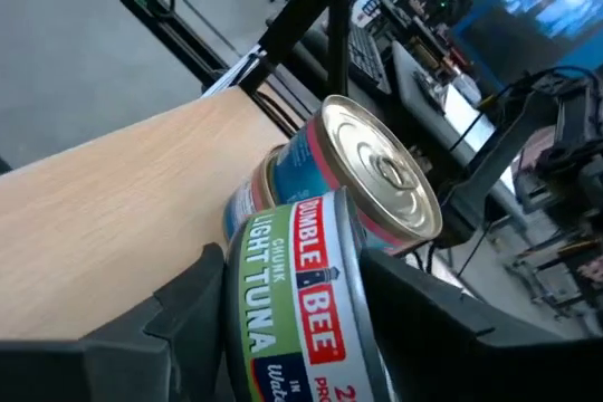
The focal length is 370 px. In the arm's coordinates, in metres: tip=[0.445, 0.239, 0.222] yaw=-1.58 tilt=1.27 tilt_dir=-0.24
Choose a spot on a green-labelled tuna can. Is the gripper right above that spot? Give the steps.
Green-labelled tuna can: pixel (309, 292)
Going straight down, the gripper lands at: (300, 265)
Offset right in the image ≈ -0.009 m (measured in the arm's xy plane; from this camera angle, the point appears right of the landing spot)
Offset up in the image ≈ -0.019 m
Image right, in the arm's axes = (cos(yaw), sin(yaw)) = (cos(-1.58), sin(-1.58)) = (-0.009, -1.000)
Image up, in the arm's axes = (-sin(yaw), cos(yaw)) = (1.000, -0.009)
Move = offset right × image right + offset up × image up = -0.009 × (-0.009, -1.000) + (-0.019) × (1.000, -0.009) = (-0.019, 0.009) m
Target = tip + move = (0.445, 0.239) + (-0.019, 0.009) = (0.426, 0.248) m
Distance to move = √((-0.019)² + 0.009²) = 0.021 m
Lined up (within 0.02 m)? 0.021 ≥ 0.02, so no
